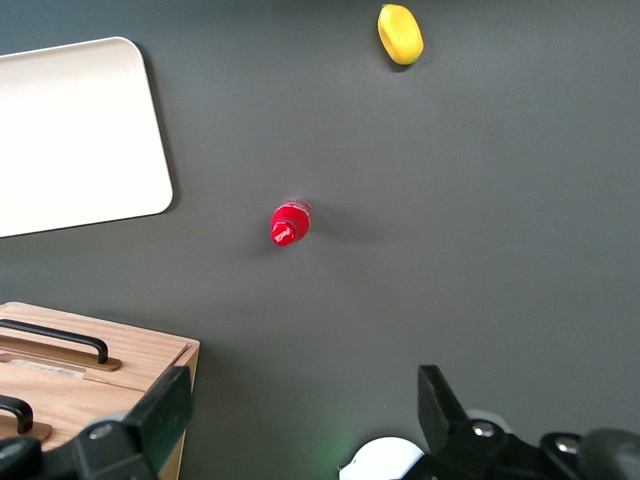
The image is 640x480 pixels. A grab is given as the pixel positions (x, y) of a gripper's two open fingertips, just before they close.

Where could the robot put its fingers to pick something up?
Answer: [[261, 235], [311, 218]]

